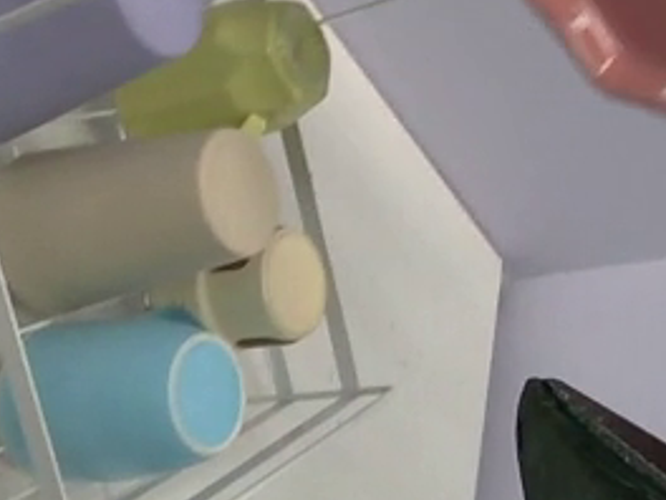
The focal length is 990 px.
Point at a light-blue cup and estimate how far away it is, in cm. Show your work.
Location: (119, 397)
Endpoints: (130, 320), (148, 475)
Size in the image = √((148 − 130)² + (475 − 320)²) = 156 px
Actual size ≈ 7.3 cm
Distance from the camera = focal length × actual size ÷ size in the image = 990 × 7.3 ÷ 156 = 46.3 cm
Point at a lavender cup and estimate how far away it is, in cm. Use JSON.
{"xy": [44, 41], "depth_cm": 42.3}
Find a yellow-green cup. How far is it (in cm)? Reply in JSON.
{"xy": [235, 71], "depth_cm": 53.7}
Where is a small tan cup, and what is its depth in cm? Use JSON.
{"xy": [263, 294], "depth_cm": 54.1}
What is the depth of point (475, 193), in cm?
107.0
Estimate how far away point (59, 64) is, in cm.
43.1
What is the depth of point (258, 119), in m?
0.550
